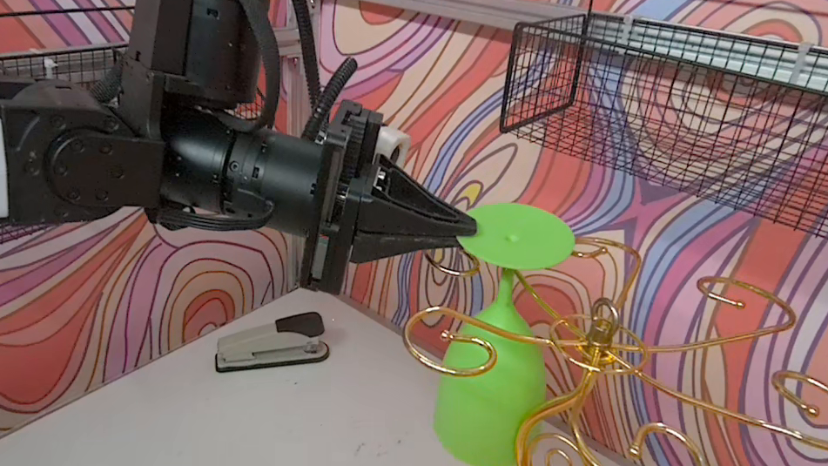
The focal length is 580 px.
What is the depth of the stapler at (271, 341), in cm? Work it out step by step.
True size ≈ 14.0 cm
Edge pixels: (216, 347), (319, 336)
Apparent size = √((319 - 216)² + (347 - 336)²) = 104 px
Depth = focal length · true size / apparent size = 580 · 14.0 / 104 = 78.1 cm
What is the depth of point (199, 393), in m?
0.766
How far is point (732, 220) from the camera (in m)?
0.600
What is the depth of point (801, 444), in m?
0.610
